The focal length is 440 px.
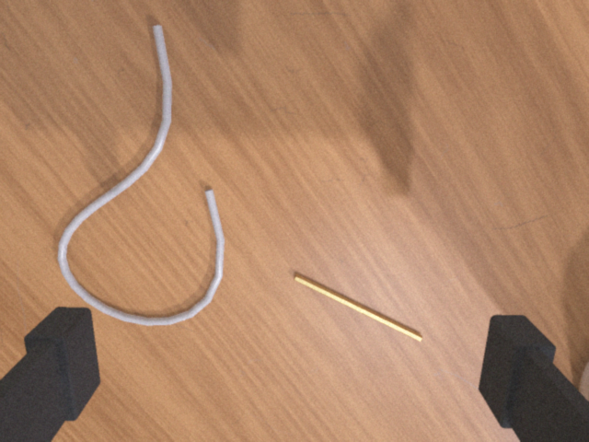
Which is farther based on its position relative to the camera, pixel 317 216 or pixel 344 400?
pixel 344 400

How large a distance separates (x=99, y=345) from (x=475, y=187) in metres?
0.19

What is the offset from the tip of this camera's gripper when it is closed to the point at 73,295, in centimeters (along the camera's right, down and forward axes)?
(-10.4, -0.1, 8.4)

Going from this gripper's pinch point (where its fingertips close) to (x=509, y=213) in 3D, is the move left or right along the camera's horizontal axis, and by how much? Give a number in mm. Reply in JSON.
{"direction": "right", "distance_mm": 96}

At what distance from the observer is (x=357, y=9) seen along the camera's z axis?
0.565 ft

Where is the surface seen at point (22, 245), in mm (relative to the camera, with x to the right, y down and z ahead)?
(-125, 11, 202)

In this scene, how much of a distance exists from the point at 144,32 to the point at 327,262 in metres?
0.12

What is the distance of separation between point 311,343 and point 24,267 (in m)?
0.14

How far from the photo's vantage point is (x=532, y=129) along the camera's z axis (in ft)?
0.60

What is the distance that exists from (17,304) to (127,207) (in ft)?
0.25

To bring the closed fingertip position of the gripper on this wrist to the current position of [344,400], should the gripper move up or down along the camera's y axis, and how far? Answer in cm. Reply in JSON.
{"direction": "down", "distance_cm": 5.4}

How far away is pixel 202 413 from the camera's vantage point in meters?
0.23

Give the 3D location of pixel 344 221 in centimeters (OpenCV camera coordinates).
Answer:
(2.3, 0.0, 19.6)

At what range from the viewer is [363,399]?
0.22m

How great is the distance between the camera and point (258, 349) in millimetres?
215

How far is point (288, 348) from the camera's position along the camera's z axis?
0.21 meters

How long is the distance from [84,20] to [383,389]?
214 mm

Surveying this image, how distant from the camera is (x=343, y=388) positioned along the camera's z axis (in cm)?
22.0

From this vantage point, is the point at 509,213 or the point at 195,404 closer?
the point at 509,213

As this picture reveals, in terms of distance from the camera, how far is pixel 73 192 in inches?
7.65

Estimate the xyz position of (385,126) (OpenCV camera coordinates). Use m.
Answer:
(0.038, -0.040, 0.184)

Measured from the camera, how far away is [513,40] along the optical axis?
6.86 inches

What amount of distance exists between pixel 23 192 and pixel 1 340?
0.256 feet

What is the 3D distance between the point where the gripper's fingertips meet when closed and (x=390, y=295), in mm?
94
